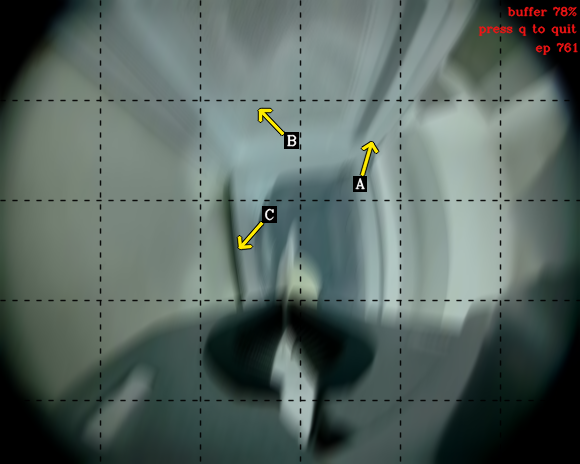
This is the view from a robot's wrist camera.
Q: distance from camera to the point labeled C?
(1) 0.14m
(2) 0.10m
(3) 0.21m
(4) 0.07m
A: (3) 0.21m
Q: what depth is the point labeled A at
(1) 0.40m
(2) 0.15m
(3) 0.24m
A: (2) 0.15m
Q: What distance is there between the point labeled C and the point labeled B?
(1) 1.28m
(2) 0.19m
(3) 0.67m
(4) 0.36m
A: (2) 0.19m
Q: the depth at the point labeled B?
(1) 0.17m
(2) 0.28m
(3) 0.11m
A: (3) 0.11m
